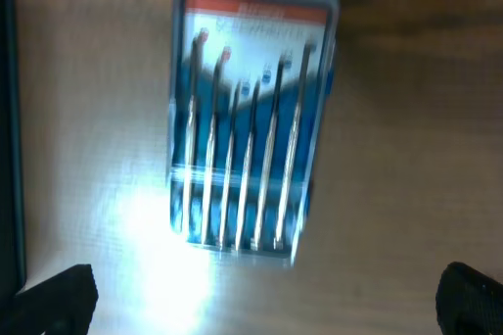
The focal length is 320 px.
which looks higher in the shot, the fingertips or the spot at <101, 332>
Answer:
The fingertips.
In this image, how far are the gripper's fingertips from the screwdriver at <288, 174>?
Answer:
~3.2 inches.
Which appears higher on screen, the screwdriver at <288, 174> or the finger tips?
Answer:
The screwdriver at <288, 174>.
